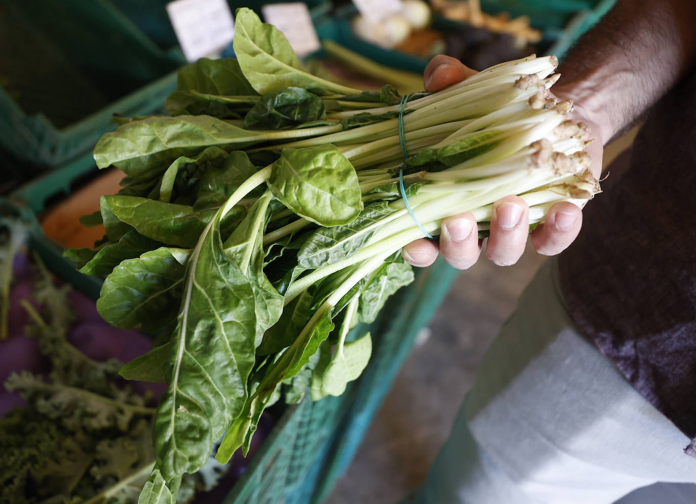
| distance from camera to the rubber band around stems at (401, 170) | 339 mm. |
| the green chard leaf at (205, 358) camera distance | 291 mm. |
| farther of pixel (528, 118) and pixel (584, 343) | Pixel (584, 343). |
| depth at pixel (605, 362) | 414 mm. |
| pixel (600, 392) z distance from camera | 418 mm. |
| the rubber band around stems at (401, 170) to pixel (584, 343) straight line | 199 mm. |
